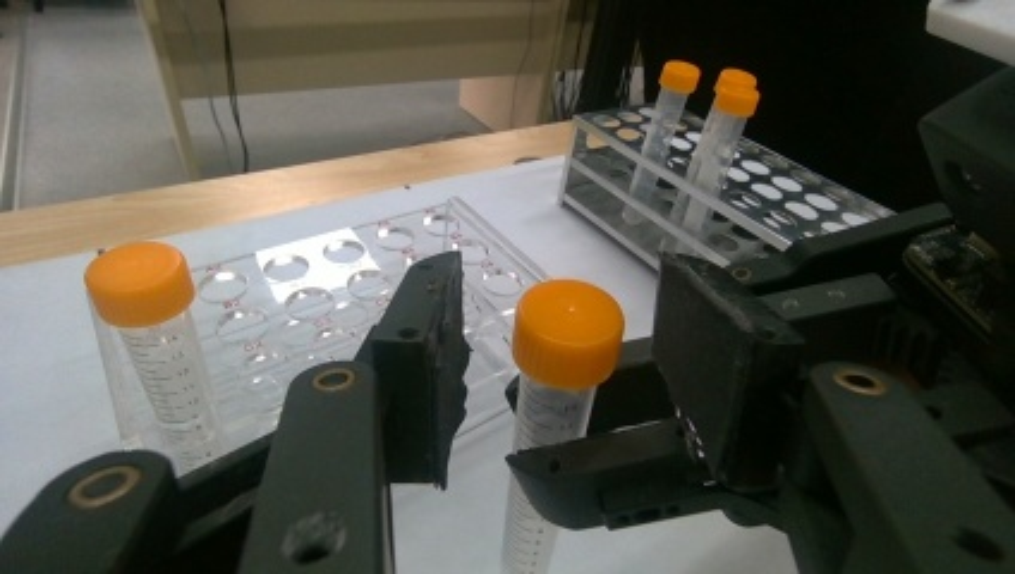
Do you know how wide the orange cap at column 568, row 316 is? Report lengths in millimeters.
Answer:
19 mm
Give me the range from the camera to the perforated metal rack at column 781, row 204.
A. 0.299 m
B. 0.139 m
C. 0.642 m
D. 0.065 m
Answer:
A
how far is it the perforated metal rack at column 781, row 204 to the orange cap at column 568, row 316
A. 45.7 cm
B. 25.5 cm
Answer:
B
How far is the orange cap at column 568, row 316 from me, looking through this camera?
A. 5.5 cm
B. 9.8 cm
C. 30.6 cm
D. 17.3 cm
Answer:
B
